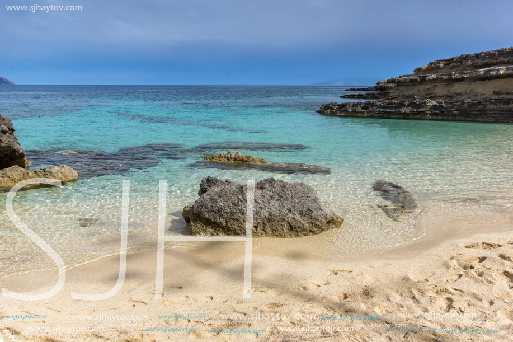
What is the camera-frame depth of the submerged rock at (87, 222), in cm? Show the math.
Edge pixels: (77, 219), (98, 219)
Actual size across the line of sight ~ 35.9 cm
Size in pixels = 98 - 77 = 21 px
Focal length ~ 320 px
Depth = focal length * actual size / size in pixels = 320 * 35.9 / 21 = 547.0 cm
